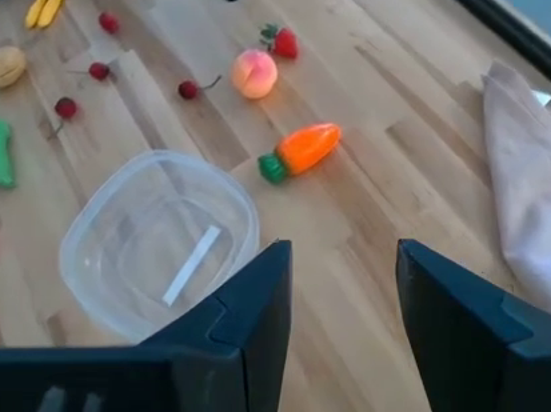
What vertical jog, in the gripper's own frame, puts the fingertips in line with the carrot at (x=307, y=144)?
Down 2.5 in.

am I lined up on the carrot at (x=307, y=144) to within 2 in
No.

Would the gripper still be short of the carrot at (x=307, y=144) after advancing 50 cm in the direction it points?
No.

